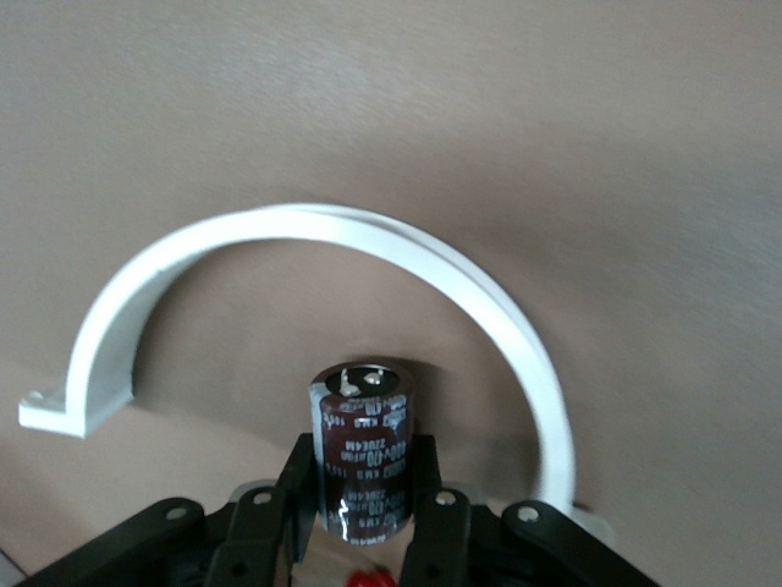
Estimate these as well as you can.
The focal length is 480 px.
**Estimate the dark electrolytic capacitor at x=362, y=446's real width, not how big it looks in the image. [cm] Format: JSON**
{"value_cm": 2.7}

**Camera-to-white curved bracket at x=307, y=223 range, in cm? Format: JSON**
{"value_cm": 12.5}

**Please estimate the real-world length of the dark electrolytic capacitor at x=362, y=446, taking its longest visible dimension. [cm] Format: JSON**
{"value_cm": 5.3}

**What distance is the dark electrolytic capacitor at x=362, y=446 from the camera at, in cm? Format: JSON**
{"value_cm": 12.9}

